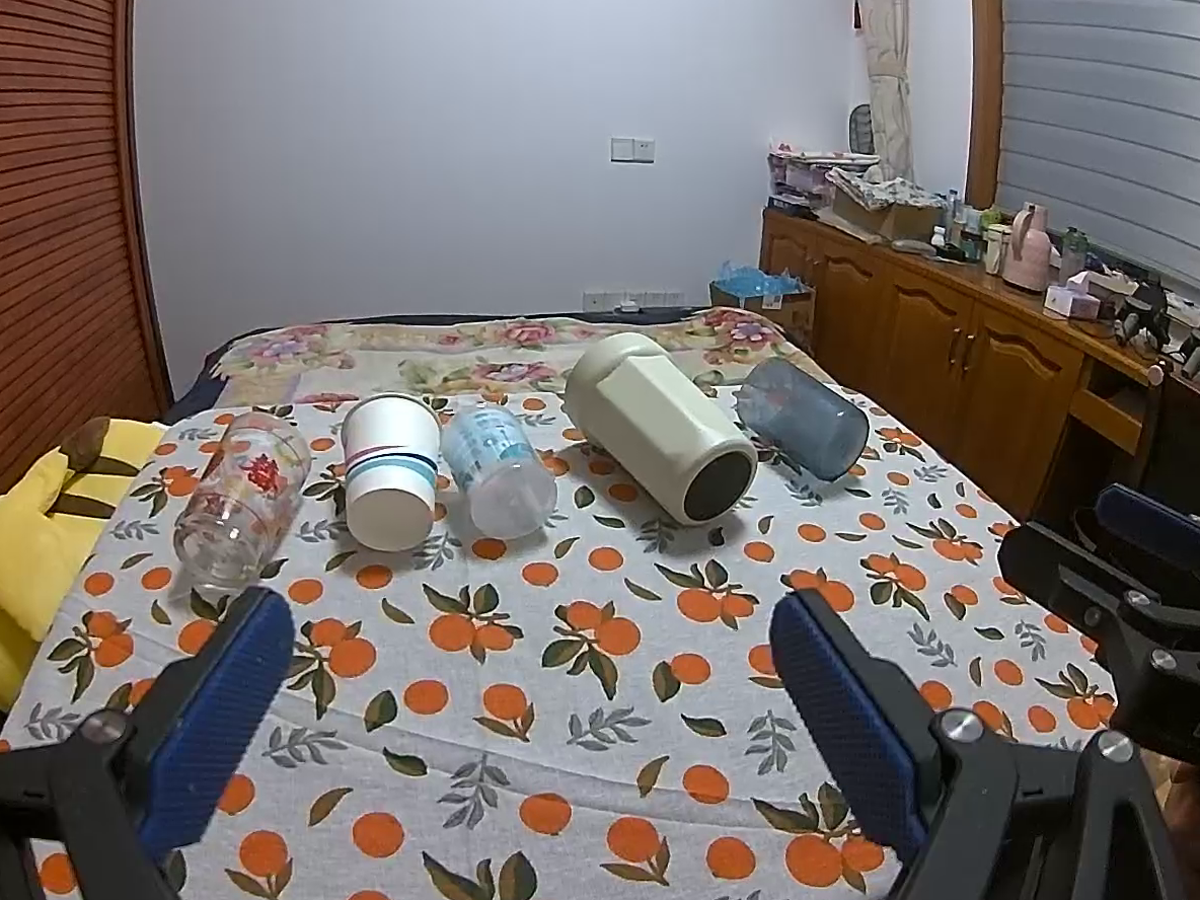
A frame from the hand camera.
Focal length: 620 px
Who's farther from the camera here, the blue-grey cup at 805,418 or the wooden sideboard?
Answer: My answer is the wooden sideboard.
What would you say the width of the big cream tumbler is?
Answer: Something like 7.4 cm.
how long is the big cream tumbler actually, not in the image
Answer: Best guess, 15.2 cm.
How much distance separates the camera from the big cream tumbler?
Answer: It's about 38.5 cm away.
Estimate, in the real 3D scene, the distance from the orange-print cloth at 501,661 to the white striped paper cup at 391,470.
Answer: Roughly 12.6 cm.
